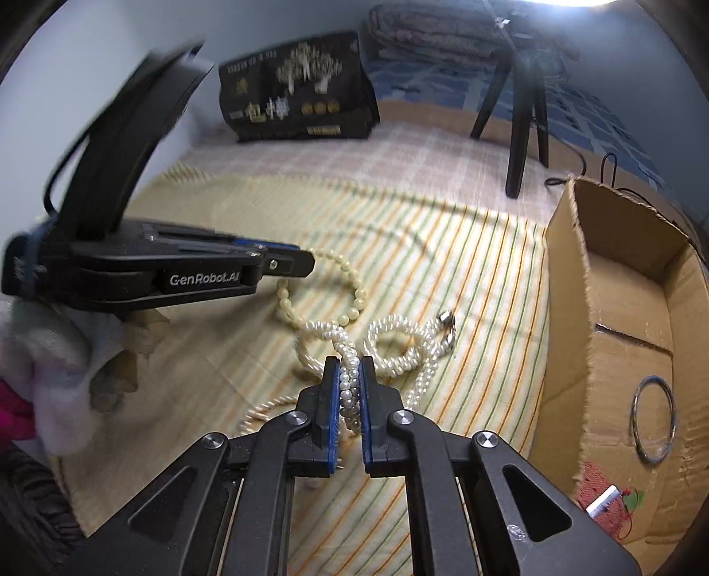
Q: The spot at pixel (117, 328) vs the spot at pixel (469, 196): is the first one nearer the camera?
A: Yes.
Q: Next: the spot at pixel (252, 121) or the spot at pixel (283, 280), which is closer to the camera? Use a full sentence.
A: Depth-wise, of the spot at pixel (252, 121) and the spot at pixel (283, 280), the nearer is the spot at pixel (283, 280).
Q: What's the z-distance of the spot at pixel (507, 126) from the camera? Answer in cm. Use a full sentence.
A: In camera coordinates, the spot at pixel (507, 126) has a depth of 30.9 centimeters.
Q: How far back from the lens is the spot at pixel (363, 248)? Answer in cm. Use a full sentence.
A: The camera sees the spot at pixel (363, 248) at a depth of 20.7 centimeters.
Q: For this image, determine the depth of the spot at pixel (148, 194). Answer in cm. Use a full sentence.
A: The spot at pixel (148, 194) appears at a camera distance of 33.6 centimeters.
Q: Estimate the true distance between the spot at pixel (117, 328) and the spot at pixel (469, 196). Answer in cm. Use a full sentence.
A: The Euclidean distance from the spot at pixel (117, 328) to the spot at pixel (469, 196) measures 27.9 centimeters.
